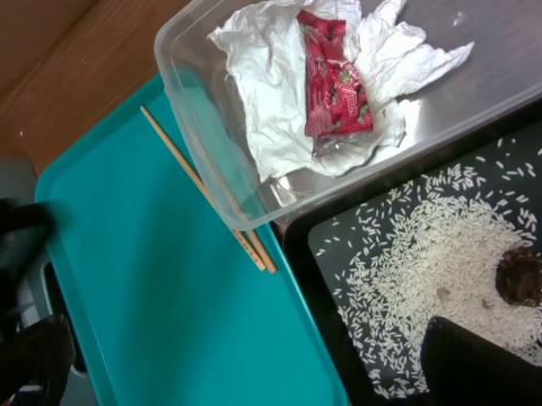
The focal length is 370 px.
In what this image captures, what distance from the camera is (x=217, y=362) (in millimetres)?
387

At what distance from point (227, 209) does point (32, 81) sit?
1.425 feet

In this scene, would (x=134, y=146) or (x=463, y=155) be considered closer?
(x=463, y=155)

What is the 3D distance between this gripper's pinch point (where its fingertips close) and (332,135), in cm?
22.4

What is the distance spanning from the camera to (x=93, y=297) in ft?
1.496

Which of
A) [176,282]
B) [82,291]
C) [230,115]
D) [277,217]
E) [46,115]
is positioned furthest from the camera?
[46,115]

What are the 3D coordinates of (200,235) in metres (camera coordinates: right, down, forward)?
(-0.078, 0.035, 0.397)

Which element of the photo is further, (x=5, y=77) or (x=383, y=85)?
(x=5, y=77)

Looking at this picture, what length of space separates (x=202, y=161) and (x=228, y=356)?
0.218 meters

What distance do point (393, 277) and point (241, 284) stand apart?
0.484ft

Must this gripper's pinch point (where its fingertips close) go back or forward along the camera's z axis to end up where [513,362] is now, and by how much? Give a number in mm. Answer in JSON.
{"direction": "back", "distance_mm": 24}

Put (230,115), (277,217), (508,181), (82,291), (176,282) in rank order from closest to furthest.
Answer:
(277,217) < (508,181) < (230,115) < (176,282) < (82,291)

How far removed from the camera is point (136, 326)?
429 mm

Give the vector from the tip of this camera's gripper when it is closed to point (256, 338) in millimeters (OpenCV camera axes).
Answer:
(-8, 103, 275)

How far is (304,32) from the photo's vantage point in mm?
318

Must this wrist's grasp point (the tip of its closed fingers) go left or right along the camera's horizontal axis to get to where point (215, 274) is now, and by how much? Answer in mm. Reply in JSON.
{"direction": "left", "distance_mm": 53}

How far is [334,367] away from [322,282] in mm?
74

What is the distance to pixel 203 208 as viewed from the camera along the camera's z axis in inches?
15.55

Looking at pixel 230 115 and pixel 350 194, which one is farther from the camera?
pixel 230 115

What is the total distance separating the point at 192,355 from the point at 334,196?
23.6cm

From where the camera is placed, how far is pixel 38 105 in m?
0.504

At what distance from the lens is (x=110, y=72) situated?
1.488ft

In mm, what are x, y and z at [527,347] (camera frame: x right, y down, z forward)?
(191, 108, 286)

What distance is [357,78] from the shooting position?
29.0cm

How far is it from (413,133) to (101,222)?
372 mm

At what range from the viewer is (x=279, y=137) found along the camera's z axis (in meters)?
0.346

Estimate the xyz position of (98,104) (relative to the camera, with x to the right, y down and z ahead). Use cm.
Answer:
(-22.5, -12.9, 46.1)
